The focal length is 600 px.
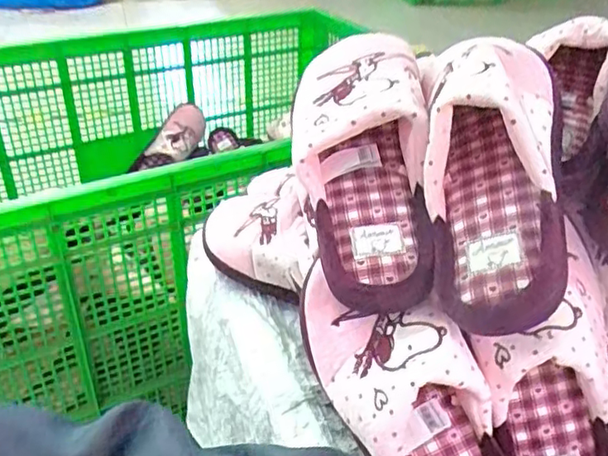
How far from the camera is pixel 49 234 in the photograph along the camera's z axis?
29.21 inches

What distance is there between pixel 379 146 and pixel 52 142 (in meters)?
1.041

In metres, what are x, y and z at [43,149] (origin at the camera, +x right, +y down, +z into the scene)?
(-0.550, -0.166, 1.273)

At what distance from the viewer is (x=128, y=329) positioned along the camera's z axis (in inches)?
34.83

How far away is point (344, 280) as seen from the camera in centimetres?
37.9

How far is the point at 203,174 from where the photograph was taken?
81.9 cm

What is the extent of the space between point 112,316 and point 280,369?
44.8cm

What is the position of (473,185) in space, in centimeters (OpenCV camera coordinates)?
(11.3, -2.8, 39.7)

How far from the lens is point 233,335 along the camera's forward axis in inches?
21.73

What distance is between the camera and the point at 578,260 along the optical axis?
1.325ft

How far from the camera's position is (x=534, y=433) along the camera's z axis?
1.333 feet

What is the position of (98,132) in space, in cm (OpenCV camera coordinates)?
(-48.6, -22.7, 142.1)

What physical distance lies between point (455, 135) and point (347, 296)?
0.478 feet

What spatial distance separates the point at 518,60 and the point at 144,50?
108.3cm

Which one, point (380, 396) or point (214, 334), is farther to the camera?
point (214, 334)

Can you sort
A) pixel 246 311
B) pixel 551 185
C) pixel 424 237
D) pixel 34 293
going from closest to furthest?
pixel 551 185, pixel 424 237, pixel 246 311, pixel 34 293

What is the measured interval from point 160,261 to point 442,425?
1.901 ft

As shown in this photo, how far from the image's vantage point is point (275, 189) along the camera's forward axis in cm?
64.9

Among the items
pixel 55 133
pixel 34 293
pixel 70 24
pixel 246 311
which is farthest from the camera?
pixel 70 24

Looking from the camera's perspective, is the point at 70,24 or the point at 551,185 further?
the point at 70,24

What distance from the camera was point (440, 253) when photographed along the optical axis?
0.383 m

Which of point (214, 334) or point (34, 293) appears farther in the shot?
point (34, 293)

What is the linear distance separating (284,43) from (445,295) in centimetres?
128.9
